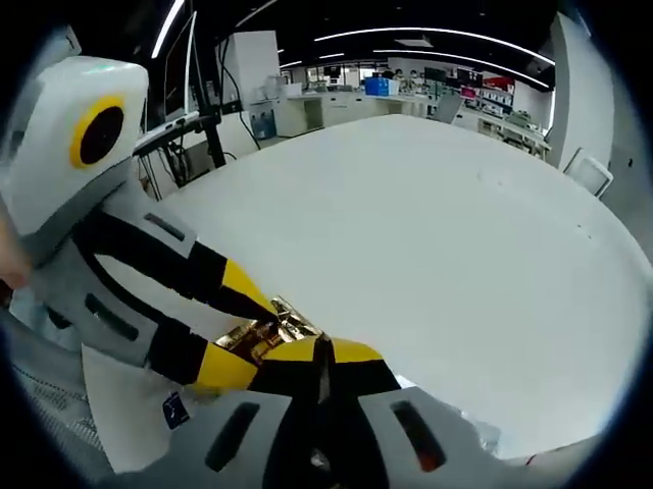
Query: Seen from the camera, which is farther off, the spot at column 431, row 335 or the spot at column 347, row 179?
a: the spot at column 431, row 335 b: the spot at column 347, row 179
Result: b: the spot at column 347, row 179
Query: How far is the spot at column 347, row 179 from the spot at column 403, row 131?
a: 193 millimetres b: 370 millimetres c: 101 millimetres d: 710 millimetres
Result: b: 370 millimetres
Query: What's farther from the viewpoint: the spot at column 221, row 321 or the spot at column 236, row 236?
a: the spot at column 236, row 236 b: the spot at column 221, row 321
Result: a: the spot at column 236, row 236
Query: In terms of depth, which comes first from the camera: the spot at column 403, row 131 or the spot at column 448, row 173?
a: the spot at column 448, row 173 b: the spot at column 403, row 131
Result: a: the spot at column 448, row 173
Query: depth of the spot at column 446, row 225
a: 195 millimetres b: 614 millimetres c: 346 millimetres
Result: a: 195 millimetres
